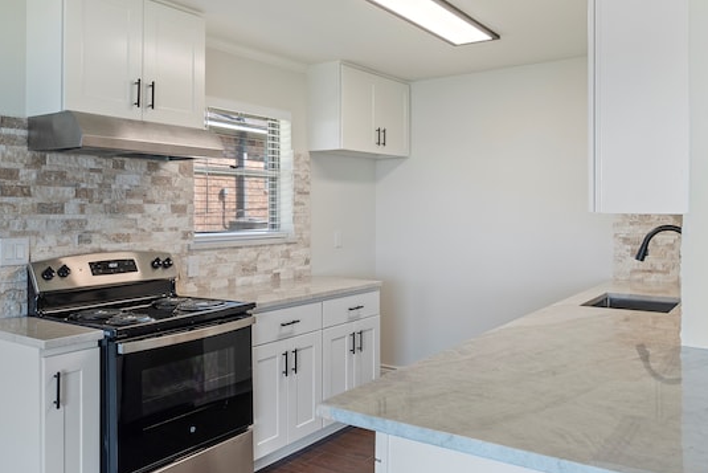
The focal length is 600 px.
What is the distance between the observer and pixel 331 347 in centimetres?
359

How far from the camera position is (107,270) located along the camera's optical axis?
116 inches

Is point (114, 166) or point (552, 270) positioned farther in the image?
point (552, 270)

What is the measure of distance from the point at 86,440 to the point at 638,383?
6.50 ft

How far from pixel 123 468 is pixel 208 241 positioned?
4.75 feet

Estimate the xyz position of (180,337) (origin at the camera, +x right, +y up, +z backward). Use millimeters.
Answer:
(-735, -426, -2587)

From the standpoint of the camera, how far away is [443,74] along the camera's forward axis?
444 centimetres

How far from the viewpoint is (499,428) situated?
1.18m

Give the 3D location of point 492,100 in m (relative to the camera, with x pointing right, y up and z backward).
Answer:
(1.02, 1.00, -4.31)

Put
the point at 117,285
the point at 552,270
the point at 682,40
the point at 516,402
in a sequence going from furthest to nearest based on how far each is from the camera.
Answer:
1. the point at 552,270
2. the point at 117,285
3. the point at 682,40
4. the point at 516,402

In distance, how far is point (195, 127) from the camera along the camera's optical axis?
9.82 feet

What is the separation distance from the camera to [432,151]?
4.64 m

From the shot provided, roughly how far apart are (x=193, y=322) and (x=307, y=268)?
1.61 m

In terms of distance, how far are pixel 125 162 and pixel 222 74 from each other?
867mm

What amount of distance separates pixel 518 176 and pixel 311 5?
2.04 metres

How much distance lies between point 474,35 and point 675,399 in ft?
8.22

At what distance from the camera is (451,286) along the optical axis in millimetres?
4563

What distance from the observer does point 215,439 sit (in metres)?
2.78

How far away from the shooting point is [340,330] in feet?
12.0

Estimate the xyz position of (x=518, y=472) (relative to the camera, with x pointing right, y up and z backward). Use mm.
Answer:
(380, -544, -1386)

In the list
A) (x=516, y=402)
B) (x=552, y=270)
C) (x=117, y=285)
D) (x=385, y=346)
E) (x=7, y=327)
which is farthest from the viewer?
(x=385, y=346)

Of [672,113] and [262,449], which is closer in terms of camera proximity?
[672,113]

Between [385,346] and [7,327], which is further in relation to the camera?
[385,346]
